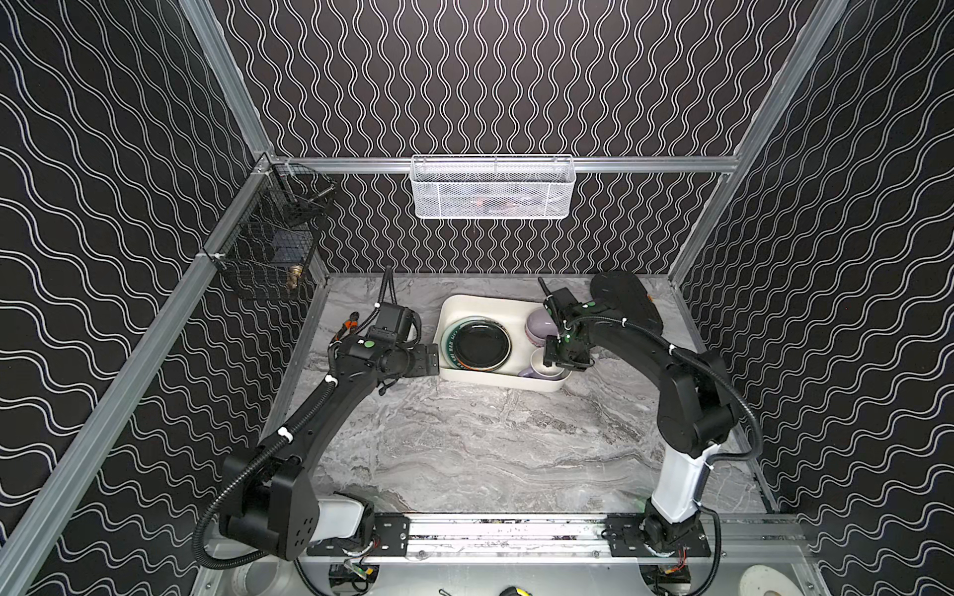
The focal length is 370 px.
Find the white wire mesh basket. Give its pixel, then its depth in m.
(538, 190), 0.963 m
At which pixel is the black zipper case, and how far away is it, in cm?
(632, 290), 111.0 cm
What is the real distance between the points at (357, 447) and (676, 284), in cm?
112.0
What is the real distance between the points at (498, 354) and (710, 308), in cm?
64.0
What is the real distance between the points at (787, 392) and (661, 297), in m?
0.437
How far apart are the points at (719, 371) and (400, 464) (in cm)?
67.3
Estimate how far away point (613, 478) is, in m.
0.834
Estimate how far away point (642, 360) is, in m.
0.572
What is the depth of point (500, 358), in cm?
96.8
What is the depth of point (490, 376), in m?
0.941
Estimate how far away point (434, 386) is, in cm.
97.5
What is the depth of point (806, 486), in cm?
75.4
